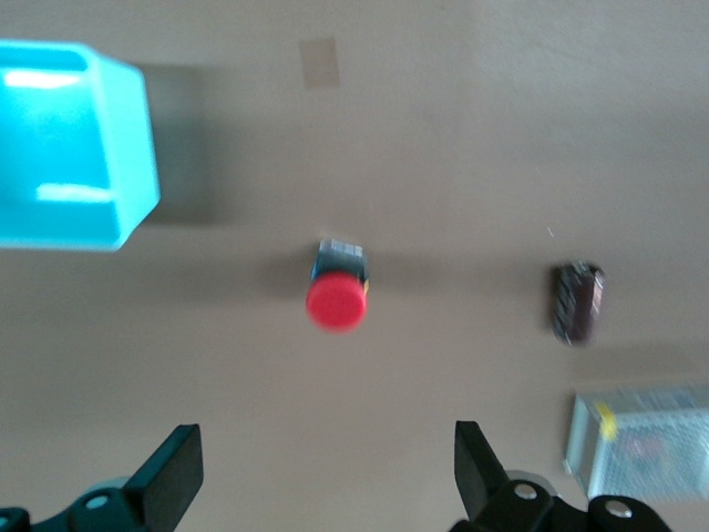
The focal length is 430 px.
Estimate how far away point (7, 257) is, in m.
0.33
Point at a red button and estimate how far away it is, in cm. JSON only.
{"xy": [336, 302], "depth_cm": 26.8}
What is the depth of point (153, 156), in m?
0.30
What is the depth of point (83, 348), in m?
0.36
